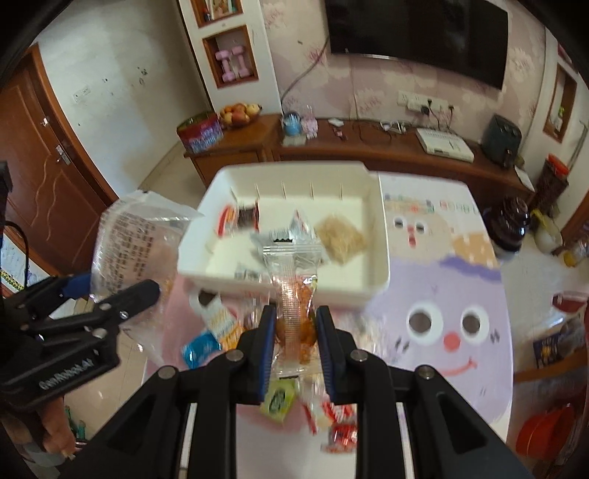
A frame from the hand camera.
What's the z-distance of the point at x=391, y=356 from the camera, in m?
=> Roughly 0.280 meters from the viewpoint.
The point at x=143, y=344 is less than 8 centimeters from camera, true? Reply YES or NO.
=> NO.
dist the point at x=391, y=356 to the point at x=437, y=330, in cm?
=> They're about 8.8 centimeters apart.
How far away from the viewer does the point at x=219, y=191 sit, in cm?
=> Depth: 42.9 centimeters.
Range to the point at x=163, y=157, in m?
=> It's roughly 2.000 meters from the lens.
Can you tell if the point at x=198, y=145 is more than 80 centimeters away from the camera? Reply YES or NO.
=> YES.
